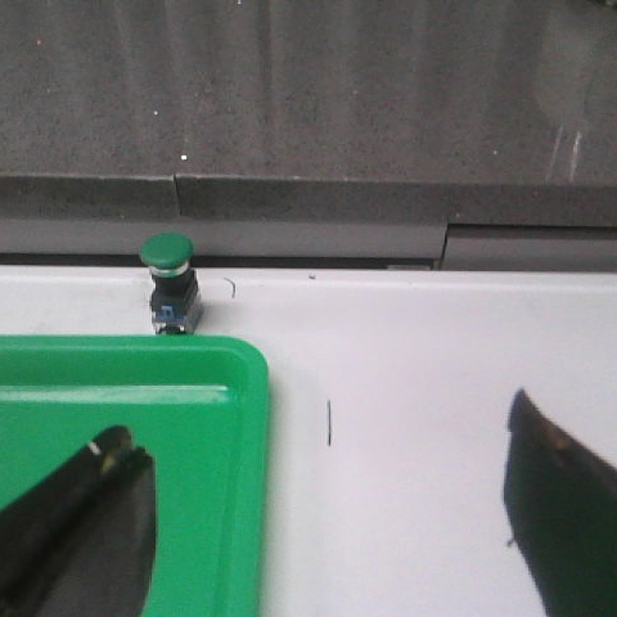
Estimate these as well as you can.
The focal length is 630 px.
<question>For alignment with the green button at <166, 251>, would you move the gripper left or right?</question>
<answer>left</answer>
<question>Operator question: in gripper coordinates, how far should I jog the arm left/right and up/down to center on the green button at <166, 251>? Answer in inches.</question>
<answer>left by 4.4, down by 2.5</answer>
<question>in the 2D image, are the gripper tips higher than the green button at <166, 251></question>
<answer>no</answer>
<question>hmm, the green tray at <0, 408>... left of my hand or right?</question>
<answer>left</answer>
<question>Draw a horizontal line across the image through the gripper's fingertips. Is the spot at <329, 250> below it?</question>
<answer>no</answer>
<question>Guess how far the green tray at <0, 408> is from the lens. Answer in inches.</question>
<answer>17.5</answer>
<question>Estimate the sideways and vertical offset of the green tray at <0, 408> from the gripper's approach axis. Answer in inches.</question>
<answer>left by 8.7, down by 6.3</answer>
